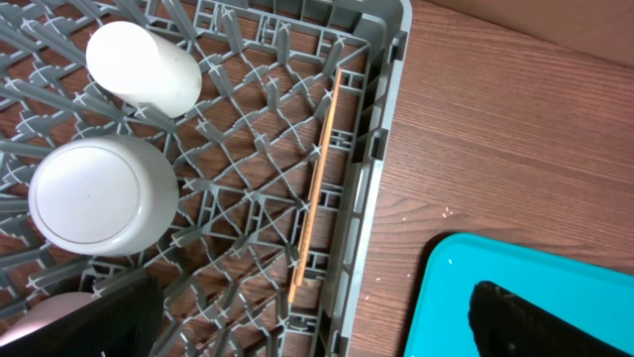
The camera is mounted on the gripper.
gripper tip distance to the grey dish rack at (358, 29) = 34.0 cm
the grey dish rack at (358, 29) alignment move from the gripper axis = 4.5 cm to the right, 6.4 cm up
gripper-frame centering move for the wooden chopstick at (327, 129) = 1.0 cm to the right, 2.8 cm down
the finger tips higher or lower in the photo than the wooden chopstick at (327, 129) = lower
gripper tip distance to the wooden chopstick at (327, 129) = 25.3 cm
